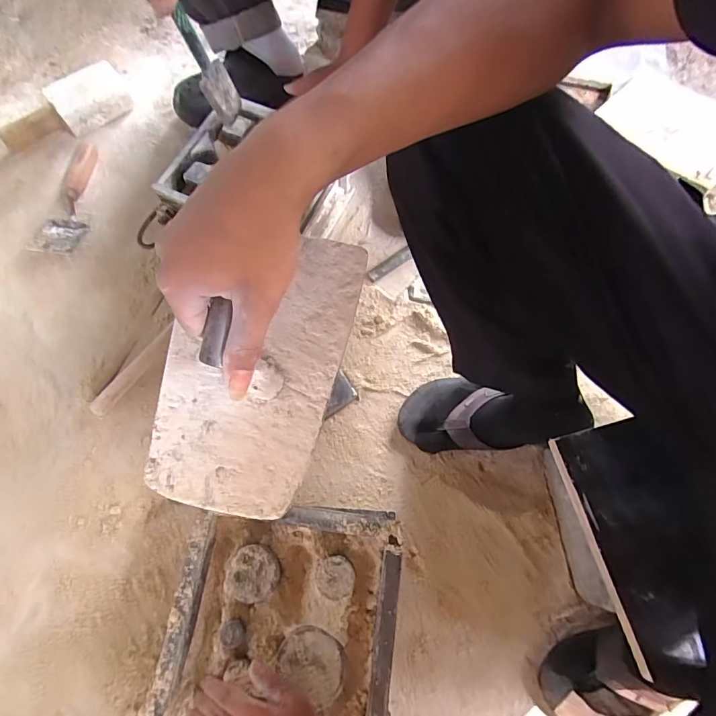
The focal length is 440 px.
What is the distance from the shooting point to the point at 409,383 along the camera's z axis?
2.284 ft

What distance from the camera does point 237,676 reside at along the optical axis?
0.449 m

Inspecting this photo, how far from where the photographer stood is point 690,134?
828 millimetres

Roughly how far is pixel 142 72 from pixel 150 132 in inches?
6.06

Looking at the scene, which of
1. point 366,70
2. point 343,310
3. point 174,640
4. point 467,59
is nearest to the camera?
point 366,70

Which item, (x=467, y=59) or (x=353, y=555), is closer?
(x=467, y=59)

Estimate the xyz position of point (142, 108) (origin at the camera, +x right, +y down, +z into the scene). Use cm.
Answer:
(-41.9, -48.5, 84.7)

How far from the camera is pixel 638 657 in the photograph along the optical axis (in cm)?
42.6

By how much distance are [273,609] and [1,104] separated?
3.445 feet

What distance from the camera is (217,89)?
594 mm

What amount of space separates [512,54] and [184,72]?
2.894 feet

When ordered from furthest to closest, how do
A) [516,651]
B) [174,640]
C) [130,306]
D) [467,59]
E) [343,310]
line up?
[130,306] > [516,651] > [174,640] > [343,310] > [467,59]

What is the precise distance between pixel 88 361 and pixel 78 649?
399mm

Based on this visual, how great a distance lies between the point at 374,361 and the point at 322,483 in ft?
0.680

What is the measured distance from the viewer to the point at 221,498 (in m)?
0.344

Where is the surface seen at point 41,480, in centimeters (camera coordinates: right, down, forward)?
(-45.7, 17.7, 63.1)

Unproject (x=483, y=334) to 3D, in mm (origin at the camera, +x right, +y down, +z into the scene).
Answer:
(133, -25, 462)

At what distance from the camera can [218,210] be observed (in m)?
0.224

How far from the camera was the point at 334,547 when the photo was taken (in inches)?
20.17

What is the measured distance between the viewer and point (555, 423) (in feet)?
1.878

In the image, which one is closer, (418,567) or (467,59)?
(467,59)

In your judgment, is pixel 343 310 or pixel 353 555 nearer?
pixel 343 310

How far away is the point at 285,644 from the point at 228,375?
353 millimetres
